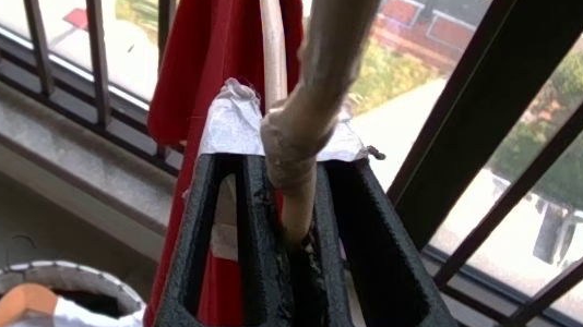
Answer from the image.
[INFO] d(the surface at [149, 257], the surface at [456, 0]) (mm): 918
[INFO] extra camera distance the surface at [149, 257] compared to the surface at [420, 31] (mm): 618
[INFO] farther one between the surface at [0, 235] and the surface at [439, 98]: surface at [0, 235]
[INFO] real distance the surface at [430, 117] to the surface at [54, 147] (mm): 737
